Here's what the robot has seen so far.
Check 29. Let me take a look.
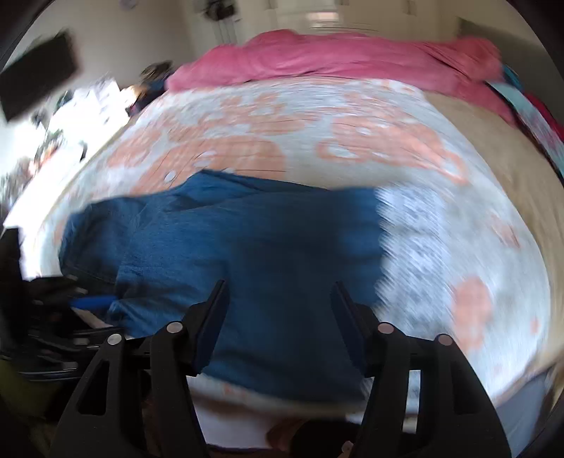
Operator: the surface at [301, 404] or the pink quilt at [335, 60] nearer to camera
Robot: The surface at [301, 404]
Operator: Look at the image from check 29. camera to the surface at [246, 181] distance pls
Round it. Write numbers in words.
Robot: Twenty-six centimetres
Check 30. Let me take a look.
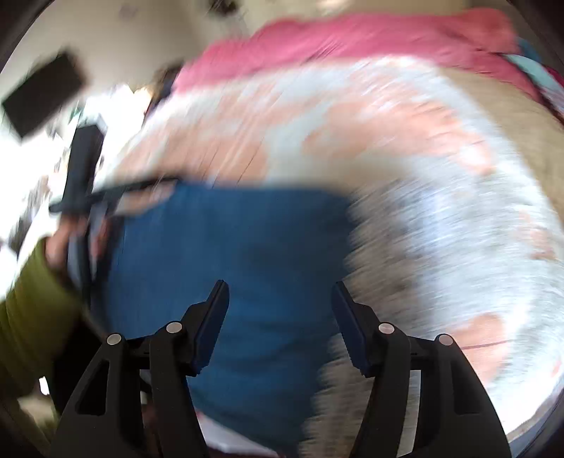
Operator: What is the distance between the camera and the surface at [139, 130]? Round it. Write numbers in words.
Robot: Sixty-six centimetres
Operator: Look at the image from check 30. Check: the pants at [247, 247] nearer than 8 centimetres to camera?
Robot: Nope
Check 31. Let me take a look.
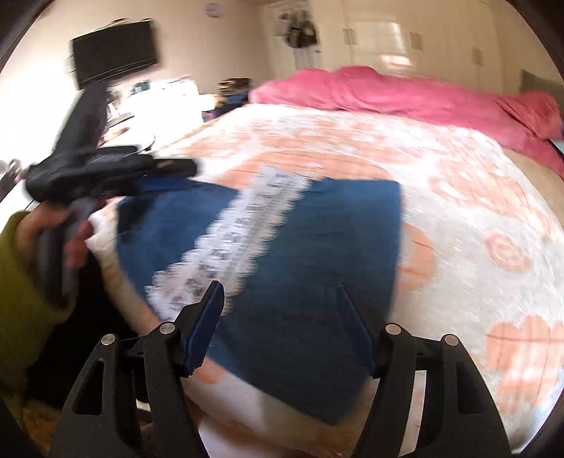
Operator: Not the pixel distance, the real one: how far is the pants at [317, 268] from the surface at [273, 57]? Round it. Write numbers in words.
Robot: Three hundred eighty centimetres
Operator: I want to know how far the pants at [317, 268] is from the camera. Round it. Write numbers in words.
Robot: Eighteen centimetres
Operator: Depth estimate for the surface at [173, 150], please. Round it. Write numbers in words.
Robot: Fifty-nine centimetres
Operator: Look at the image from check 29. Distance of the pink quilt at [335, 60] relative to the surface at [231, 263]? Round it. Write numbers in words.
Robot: Seventy-nine centimetres
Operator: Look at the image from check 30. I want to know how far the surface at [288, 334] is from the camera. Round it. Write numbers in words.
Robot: Thirteen centimetres
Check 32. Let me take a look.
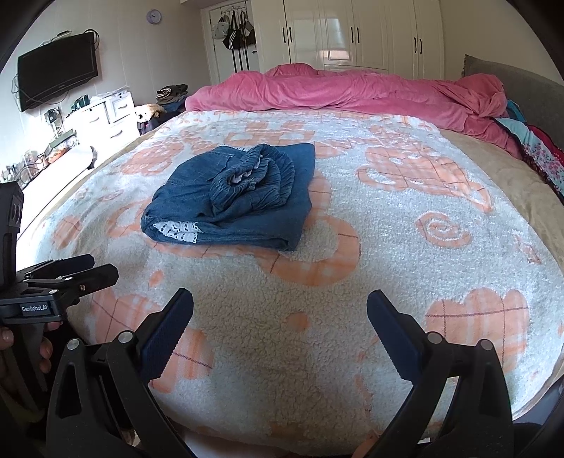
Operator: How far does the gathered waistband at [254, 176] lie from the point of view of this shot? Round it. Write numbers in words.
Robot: Twenty-three centimetres
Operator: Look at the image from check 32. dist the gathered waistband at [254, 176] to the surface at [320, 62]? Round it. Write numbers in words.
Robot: Two hundred sixty-eight centimetres
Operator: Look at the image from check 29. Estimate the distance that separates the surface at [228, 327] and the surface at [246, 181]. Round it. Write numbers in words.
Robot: Seventeen centimetres
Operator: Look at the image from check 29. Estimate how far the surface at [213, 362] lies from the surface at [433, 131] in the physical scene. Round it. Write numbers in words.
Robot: Forty-six centimetres
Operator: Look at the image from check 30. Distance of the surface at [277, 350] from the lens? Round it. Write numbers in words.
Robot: Thirteen centimetres
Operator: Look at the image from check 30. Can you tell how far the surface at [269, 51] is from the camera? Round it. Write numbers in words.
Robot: Fifty-seven centimetres
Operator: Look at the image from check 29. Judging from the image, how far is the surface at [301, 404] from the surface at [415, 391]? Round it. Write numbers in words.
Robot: Eight centimetres
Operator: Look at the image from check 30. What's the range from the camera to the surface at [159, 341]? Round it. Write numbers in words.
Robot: Six centimetres
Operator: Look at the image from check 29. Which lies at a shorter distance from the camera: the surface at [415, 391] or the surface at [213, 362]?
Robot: The surface at [415, 391]
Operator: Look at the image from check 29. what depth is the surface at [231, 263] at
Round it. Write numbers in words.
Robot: Nineteen centimetres
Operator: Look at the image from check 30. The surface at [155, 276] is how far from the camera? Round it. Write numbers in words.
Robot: Twenty centimetres
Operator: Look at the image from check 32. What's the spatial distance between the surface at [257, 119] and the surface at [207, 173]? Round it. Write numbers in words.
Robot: Forty-five centimetres
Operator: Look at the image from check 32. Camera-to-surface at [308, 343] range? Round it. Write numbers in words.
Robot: Fourteen centimetres
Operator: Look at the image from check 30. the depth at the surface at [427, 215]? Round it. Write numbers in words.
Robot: Fifteen centimetres
